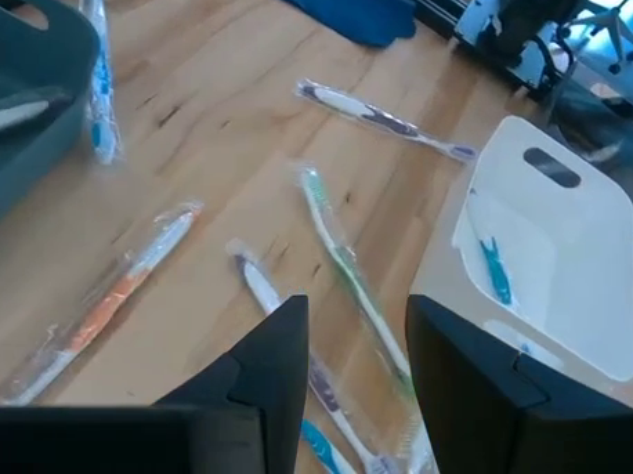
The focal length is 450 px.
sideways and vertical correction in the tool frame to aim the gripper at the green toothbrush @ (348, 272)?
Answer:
right 0.8 centimetres, down 8.8 centimetres
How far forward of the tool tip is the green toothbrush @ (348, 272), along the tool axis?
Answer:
20.5 centimetres
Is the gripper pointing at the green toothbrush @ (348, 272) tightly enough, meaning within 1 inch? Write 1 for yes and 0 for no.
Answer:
0
